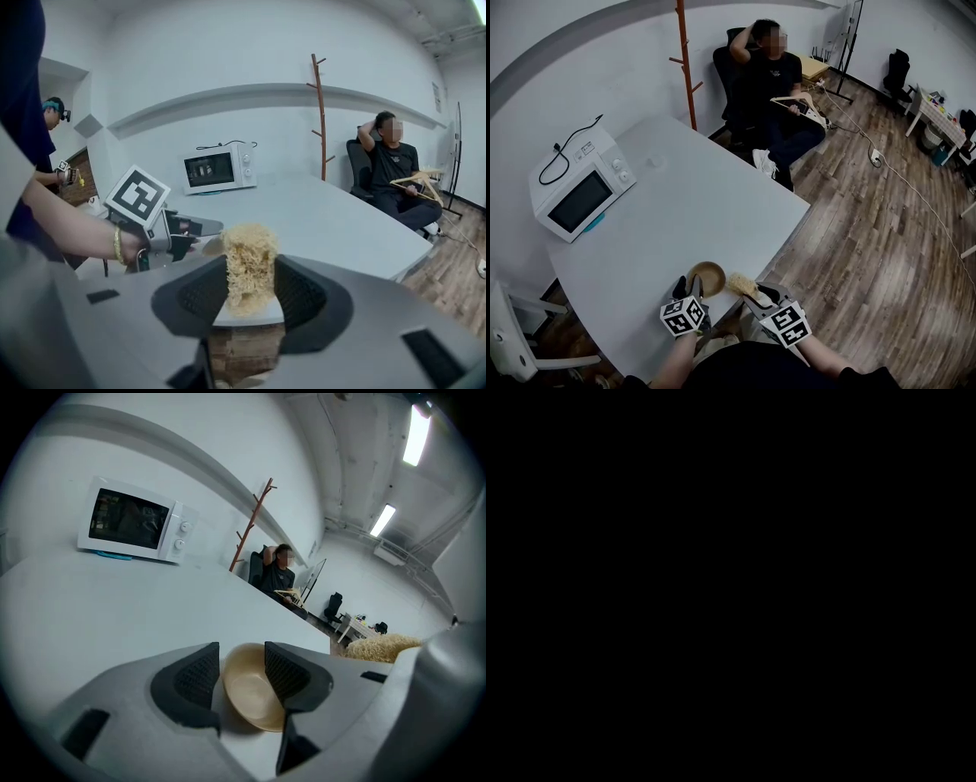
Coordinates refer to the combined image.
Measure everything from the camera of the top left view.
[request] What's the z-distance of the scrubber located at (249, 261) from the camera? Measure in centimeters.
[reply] Maybe 10.4 cm.
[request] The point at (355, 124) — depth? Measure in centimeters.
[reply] Close to 102.9 cm.
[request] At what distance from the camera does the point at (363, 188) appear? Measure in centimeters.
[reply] It's about 95.4 cm away.
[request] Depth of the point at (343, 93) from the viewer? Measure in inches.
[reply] Somewhere near 35.1 in.
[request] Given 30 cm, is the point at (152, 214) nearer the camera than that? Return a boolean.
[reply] True
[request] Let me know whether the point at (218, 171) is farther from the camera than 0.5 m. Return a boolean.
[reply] True
